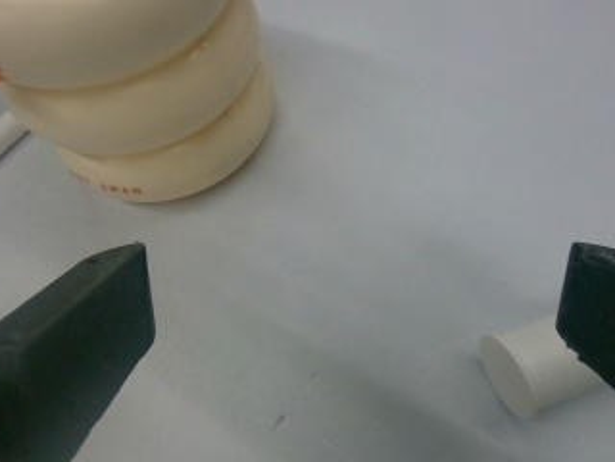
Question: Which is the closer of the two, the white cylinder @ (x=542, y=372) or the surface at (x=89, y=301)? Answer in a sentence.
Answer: From the camera's viewpoint, the closer of the white cylinder @ (x=542, y=372) and the surface at (x=89, y=301) is the surface at (x=89, y=301).

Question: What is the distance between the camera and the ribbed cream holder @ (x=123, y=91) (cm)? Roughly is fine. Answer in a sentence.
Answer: The ribbed cream holder @ (x=123, y=91) is at a depth of 13 centimetres.

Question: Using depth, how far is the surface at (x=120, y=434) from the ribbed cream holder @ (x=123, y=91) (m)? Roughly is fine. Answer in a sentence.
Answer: The segment joining the surface at (x=120, y=434) and the ribbed cream holder @ (x=123, y=91) has a length of 0.11 metres.

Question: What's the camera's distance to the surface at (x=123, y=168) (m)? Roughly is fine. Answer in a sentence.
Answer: Along the camera's viewing axis, the surface at (x=123, y=168) is 0.16 metres out.

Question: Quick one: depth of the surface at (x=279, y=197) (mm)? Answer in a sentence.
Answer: In this image, the depth of the surface at (x=279, y=197) is roughly 183 millimetres.

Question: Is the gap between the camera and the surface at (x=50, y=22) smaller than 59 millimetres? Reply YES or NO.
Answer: NO

